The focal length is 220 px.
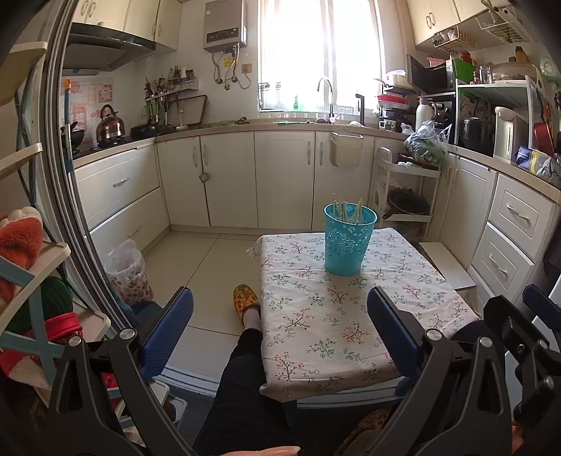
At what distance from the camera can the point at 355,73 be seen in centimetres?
144.7

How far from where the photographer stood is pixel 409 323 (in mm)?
74

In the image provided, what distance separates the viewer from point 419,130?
924 mm

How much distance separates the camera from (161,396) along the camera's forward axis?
477mm

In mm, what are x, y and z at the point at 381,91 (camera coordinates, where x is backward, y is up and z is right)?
(-1408, 1154, 863)

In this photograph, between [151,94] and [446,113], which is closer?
[446,113]

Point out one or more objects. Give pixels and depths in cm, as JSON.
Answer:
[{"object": "counter", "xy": [280, 127], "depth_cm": 119.1}]

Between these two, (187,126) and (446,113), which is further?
(187,126)

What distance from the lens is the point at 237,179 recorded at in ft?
4.506

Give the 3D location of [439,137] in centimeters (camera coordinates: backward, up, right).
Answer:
(-85.3, 48.8, 86.4)

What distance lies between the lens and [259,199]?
142.5cm

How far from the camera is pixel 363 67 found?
140.4cm

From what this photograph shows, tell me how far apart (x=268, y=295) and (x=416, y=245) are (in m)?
1.135

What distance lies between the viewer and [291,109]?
1.647m

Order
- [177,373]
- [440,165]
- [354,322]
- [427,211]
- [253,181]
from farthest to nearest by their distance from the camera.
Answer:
[253,181] > [427,211] > [440,165] > [177,373] > [354,322]

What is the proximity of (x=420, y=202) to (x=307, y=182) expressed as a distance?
73.7 cm

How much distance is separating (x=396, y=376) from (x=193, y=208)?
1.544 metres

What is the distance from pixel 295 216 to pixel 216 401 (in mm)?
1254
